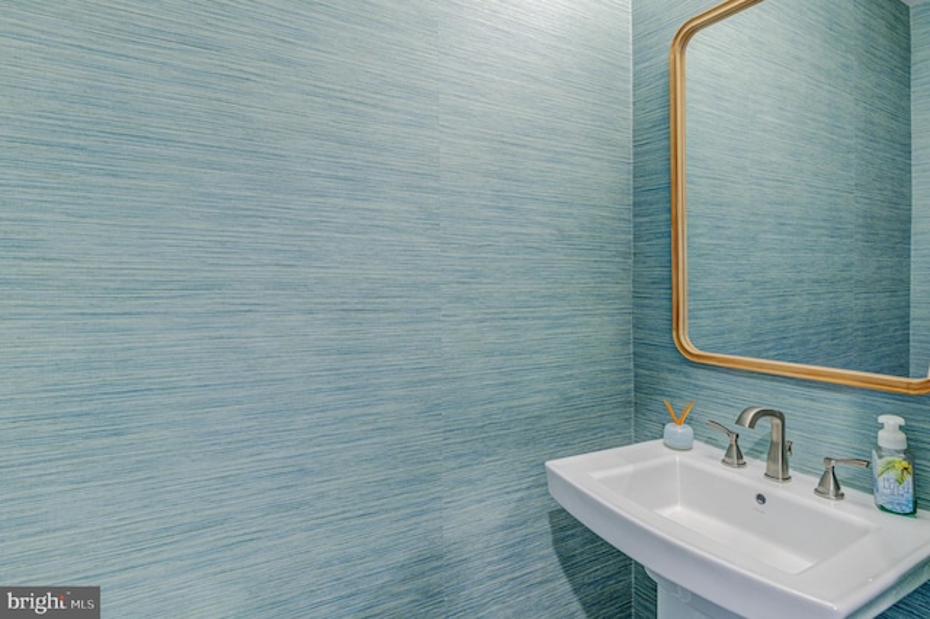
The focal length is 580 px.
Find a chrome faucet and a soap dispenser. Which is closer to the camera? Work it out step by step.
Chrome faucet: pixel (776, 441), depth ≈ 114.1 cm
Soap dispenser: pixel (892, 468), depth ≈ 99.7 cm
Compare the depths: 99.7 < 114.1
Closer to the camera: soap dispenser
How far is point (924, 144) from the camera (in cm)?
100.4
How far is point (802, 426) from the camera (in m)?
1.16
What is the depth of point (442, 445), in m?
1.23
